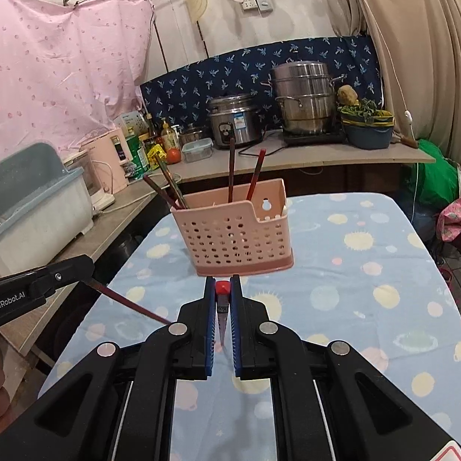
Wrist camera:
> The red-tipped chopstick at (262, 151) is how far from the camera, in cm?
29.5
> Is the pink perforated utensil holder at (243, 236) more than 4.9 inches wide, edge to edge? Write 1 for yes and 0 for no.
1
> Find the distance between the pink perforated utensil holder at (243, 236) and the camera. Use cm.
37.1
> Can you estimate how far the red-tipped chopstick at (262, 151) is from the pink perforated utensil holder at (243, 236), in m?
0.139
